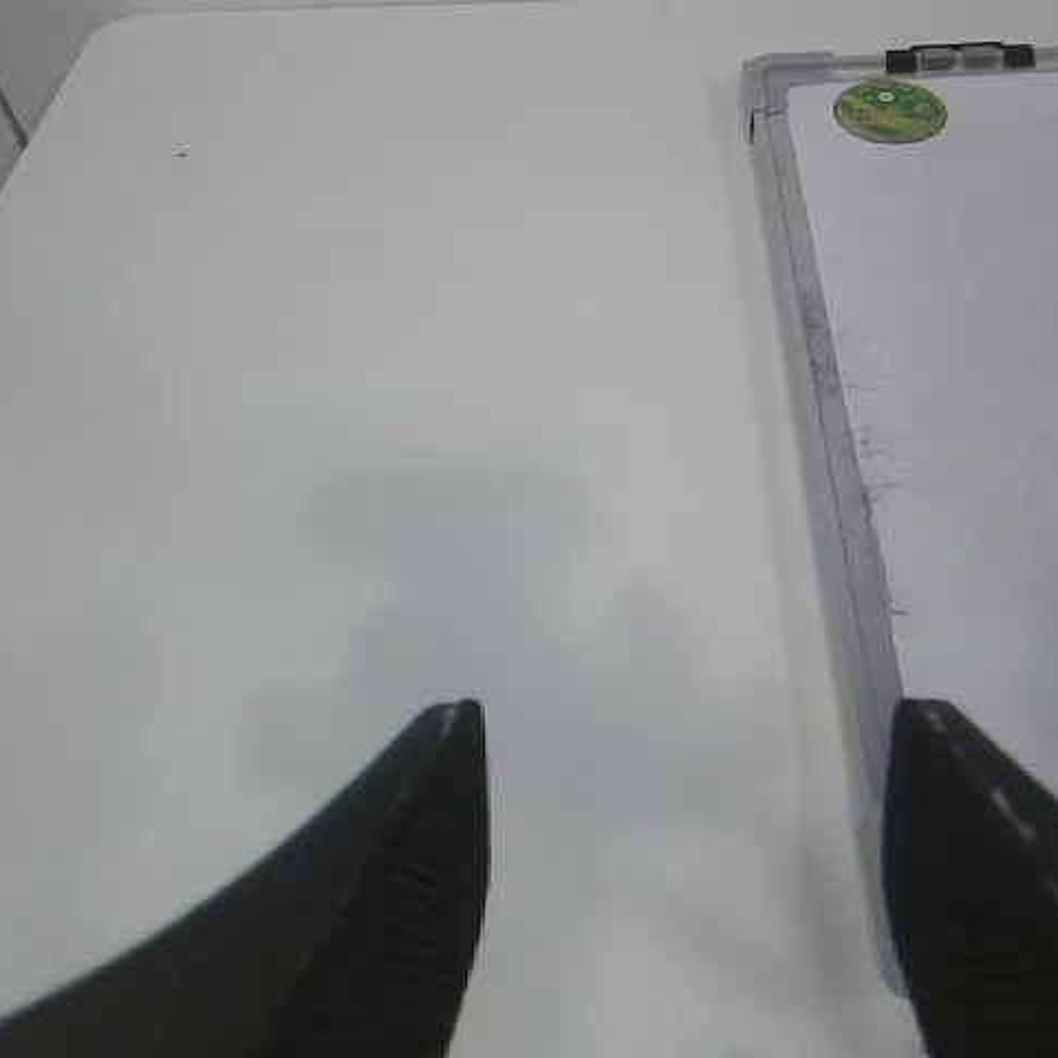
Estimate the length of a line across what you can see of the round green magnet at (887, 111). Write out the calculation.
Physical span ~ 5.4 cm
Opposite edges: (834, 111), (946, 111)
Span in the image = 946 - 834 = 112 px
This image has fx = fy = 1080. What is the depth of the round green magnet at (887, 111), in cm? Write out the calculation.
Distance from the camera = focal length * physical span / span in the image = 1080 * 5.4 / 112 = 52.1 cm
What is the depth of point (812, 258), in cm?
46.7
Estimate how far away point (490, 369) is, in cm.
44.2
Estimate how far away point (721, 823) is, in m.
0.32
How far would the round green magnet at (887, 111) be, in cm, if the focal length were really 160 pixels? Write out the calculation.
Distance from the camera = focal length * physical span / span in the image = 160 * 5.4 / 112 = 7.7 cm
